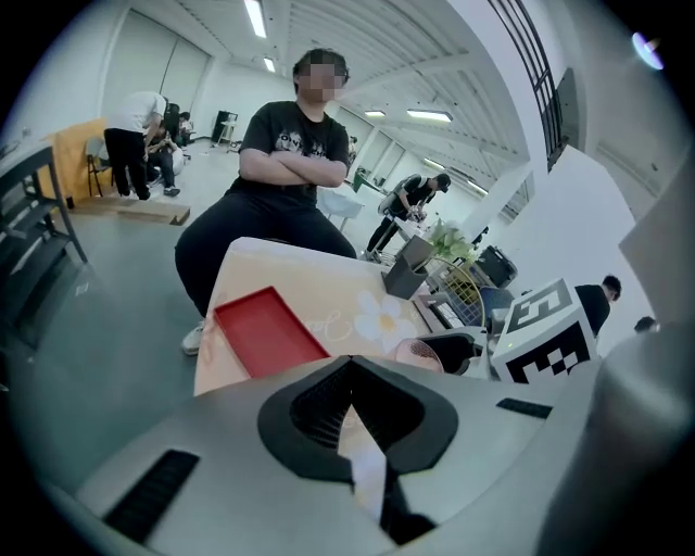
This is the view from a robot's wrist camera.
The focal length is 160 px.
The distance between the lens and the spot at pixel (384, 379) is 0.070 m.
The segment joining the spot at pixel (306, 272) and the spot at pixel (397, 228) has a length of 2.113 m.
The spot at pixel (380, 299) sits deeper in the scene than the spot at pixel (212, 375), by 0.263 m.
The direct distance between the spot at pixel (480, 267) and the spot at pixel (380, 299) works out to 2.369 m.
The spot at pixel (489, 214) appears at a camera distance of 1.827 m.
